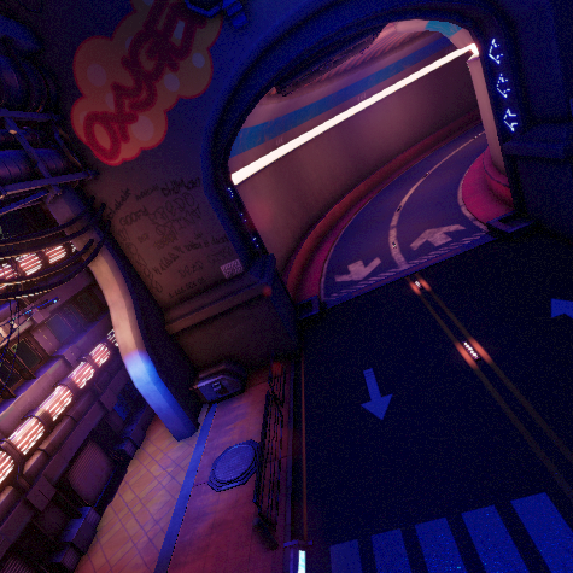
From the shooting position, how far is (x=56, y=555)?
11.5 m

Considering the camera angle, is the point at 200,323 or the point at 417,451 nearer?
the point at 417,451

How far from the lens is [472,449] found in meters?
9.80

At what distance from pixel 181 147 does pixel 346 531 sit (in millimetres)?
14338

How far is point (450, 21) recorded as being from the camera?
719 inches

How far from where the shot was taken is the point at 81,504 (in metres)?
13.3

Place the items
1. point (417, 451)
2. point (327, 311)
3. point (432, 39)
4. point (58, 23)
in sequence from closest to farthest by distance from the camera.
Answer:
point (417, 451) < point (58, 23) < point (327, 311) < point (432, 39)

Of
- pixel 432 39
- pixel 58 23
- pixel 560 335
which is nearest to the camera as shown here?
pixel 560 335

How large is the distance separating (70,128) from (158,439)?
1338 cm

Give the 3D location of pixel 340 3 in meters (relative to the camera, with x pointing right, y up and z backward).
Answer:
(2.05, 10.79, -16.16)

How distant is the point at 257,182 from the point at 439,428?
2170cm

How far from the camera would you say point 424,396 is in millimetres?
12276

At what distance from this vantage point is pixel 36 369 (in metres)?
14.4

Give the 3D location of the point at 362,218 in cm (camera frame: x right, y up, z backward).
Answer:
(671, 582, -3549)

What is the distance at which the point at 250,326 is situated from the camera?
17.7 meters

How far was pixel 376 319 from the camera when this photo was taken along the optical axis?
18.1 m

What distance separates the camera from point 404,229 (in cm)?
2765

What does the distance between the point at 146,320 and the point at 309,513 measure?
1035 centimetres

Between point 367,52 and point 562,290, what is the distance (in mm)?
31754

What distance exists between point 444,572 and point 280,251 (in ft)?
73.0

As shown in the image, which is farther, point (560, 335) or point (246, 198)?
point (246, 198)

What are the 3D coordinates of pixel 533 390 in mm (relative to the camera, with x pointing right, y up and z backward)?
(6808, -2909, -10689)

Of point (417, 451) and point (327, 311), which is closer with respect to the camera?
point (417, 451)
